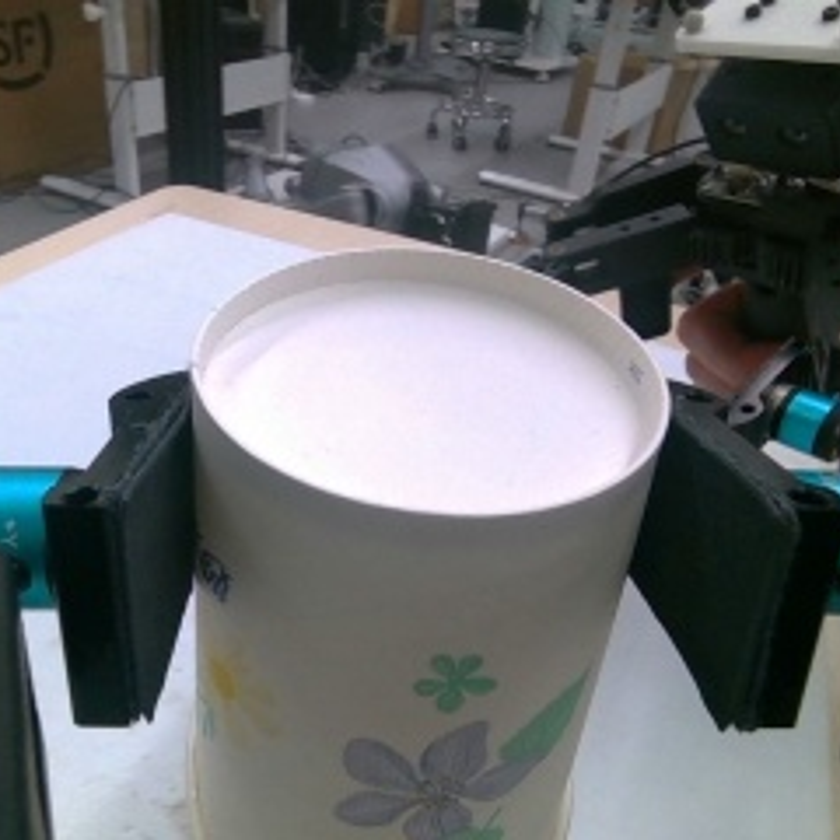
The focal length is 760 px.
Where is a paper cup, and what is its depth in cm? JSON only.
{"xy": [435, 400], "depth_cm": 9.4}
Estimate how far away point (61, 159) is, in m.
2.456
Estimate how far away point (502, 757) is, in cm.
9.4
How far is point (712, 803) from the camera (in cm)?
24.7
